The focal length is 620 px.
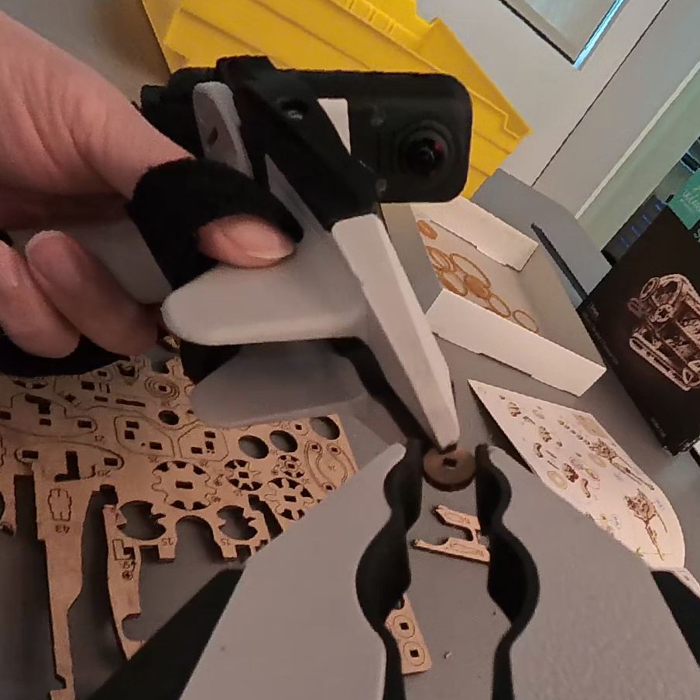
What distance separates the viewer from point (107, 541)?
0.211 metres

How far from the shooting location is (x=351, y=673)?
0.071 meters

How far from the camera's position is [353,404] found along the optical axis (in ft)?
0.593

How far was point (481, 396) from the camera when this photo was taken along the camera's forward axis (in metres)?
0.414

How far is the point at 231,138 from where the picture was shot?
21.3cm

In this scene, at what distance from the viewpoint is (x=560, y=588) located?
81mm

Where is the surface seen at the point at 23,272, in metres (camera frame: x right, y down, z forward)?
(-0.086, -0.017, 0.199)

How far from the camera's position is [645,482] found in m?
0.418

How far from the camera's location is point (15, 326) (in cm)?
20.0

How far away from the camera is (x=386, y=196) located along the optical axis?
28.1 cm
